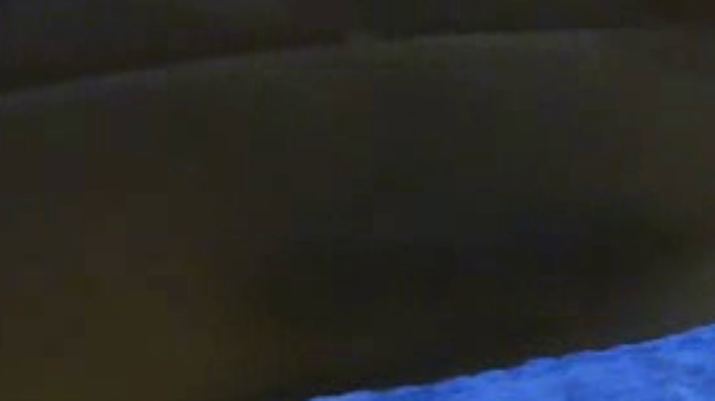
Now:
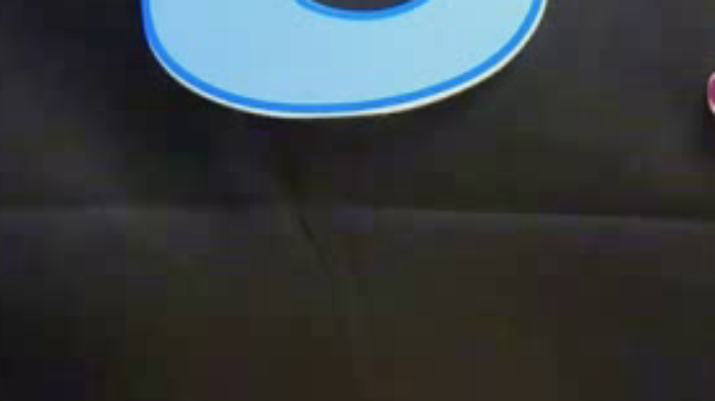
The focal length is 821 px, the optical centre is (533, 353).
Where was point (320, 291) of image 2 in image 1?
out of view
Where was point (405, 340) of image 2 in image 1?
[9, 237]
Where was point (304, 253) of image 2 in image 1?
out of view
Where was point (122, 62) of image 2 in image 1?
out of view
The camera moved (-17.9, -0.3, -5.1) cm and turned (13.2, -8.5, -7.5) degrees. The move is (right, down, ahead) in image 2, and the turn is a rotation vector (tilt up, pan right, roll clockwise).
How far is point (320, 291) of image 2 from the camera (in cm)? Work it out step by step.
Same point in image 1: out of view, so can't triangulate
Estimated depth: about 55.8 cm
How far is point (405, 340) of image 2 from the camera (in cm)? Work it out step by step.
Same point in image 1: (9, 237)
Lens distortion: too large to triangulate
Estimated depth: about 57.4 cm
